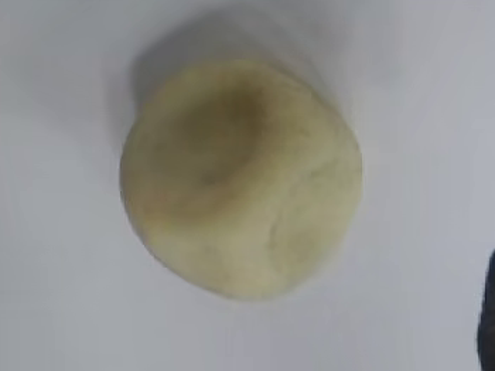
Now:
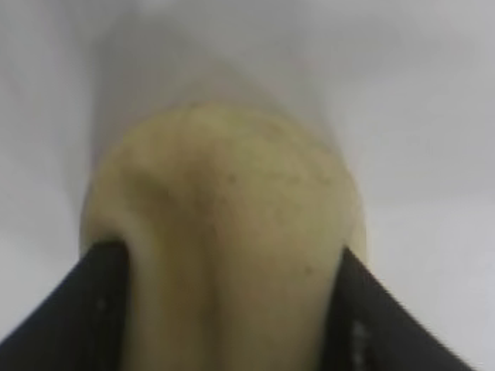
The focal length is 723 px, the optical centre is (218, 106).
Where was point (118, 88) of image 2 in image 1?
[181, 53]
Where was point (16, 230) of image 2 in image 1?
[95, 162]
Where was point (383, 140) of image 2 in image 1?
[375, 95]
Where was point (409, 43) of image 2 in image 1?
[395, 24]
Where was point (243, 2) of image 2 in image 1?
out of view
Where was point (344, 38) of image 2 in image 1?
[348, 20]
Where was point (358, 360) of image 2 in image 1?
on the gripper
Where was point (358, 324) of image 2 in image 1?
on the gripper
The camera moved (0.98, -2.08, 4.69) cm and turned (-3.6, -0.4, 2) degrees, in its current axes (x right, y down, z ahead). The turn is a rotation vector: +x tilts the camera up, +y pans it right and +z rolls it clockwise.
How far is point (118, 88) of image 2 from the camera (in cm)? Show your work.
Match in image 1: (181, 53)
Lens distortion: small
With the camera's turn undone = (181, 53) rotated by (3.6, 0.4, -2) degrees = (183, 8)
Parallax in y = 8 - 88 = -80 px
Pixels from centre = 8 - 106 = -98 px
Depth = (focal length × move down - pixels from centre × move ahead) / parallax = (723 × (-2.08) - (-98) × 4.69) / (-80) = (-1503.84 - (-459.62)) / (-80) = -1044.22 / (-80) = 13.1 cm
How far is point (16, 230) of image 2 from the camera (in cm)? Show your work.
Match in image 1: (95, 162)
Lens distortion: small
With the camera's turn undone = (95, 162) rotated by (3.6, 0.4, -2) degrees = (102, 121)
Parallax in y = 121 - 230 = -109 px
Pixels from centre = 121 - 106 = 15 px
Depth = (focal length × move down - pixels from centre × move ahead) / parallax = (723 × (-2.08) - 15 × 4.69) / (-109) = (-1503.84 - 70.35) / (-109) = -1574.19 / (-109) = 14.4 cm
